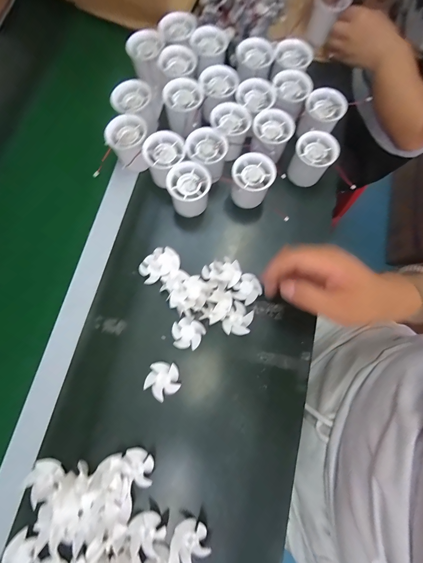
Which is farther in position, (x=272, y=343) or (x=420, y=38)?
(x=420, y=38)

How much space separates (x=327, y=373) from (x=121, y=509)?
32.9 cm

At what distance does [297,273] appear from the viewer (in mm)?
258

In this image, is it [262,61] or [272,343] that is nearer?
[272,343]

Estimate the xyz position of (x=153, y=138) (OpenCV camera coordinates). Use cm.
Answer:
(-7.9, -19.5, 34.7)

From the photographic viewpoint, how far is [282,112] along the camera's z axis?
0.362 m

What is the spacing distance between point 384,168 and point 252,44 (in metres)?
0.439

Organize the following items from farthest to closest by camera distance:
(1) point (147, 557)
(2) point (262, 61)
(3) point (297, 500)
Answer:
(2) point (262, 61)
(3) point (297, 500)
(1) point (147, 557)

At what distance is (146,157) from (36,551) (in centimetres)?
47.1

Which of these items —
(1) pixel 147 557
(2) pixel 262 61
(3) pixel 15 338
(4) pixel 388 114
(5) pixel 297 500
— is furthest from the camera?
(3) pixel 15 338

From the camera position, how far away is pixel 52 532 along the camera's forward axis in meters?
0.272

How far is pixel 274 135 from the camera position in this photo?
0.369m

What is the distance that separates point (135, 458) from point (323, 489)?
0.242m

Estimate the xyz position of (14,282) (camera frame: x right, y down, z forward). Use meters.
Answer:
(-0.445, 0.003, 0.576)

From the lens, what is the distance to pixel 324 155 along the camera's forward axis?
1.174 ft

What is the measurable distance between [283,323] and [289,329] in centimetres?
1.2

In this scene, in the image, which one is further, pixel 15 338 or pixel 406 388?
pixel 15 338

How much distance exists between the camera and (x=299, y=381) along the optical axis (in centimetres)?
32.9

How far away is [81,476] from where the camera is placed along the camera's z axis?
28.4 cm

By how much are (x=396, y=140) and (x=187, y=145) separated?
0.386 metres

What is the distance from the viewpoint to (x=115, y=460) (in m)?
0.291

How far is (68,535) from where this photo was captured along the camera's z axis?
10.86 inches

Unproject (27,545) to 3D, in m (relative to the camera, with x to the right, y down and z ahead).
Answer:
(-0.197, 0.282, 0.271)
